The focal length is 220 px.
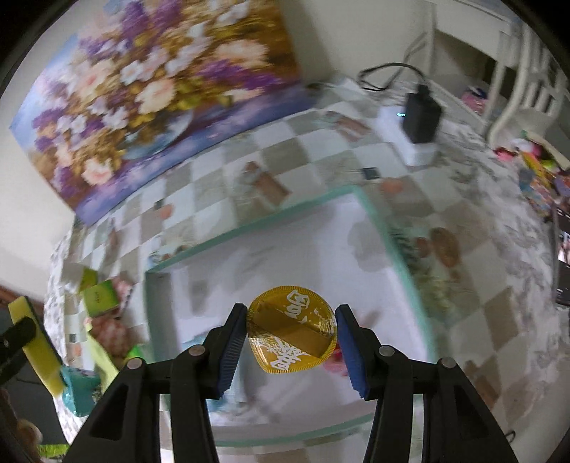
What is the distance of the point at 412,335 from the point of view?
18.7cm

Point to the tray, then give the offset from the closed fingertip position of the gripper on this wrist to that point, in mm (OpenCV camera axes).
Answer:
(251, 227), offset (-43, -63, 115)

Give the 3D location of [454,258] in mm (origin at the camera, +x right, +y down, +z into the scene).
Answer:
(197, 9, 206)

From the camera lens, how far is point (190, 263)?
26.5 centimetres

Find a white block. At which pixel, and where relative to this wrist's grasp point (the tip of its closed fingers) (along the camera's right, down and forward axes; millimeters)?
(421, 155), offset (183, -170, 113)

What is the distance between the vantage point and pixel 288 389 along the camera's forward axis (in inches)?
7.62

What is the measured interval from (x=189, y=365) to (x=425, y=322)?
193mm

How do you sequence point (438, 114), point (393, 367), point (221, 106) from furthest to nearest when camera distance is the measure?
point (221, 106), point (438, 114), point (393, 367)

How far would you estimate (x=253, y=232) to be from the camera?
0.252 metres

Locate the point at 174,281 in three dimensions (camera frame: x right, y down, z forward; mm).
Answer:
(-154, 42, 265)

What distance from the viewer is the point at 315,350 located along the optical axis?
4.30 inches

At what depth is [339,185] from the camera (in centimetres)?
26.6

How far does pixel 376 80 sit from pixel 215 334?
0.566 metres

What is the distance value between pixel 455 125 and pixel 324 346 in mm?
451

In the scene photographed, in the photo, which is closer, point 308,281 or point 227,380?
point 227,380

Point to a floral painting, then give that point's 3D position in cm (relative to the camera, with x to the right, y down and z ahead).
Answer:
(157, 93), at (-21.9, -26.3, 24.3)

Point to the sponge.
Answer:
(32, 346)

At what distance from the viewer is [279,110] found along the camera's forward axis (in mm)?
335

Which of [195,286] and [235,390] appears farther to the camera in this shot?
[195,286]

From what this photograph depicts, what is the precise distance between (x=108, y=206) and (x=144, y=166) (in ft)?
0.488

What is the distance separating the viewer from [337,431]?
0.478 ft
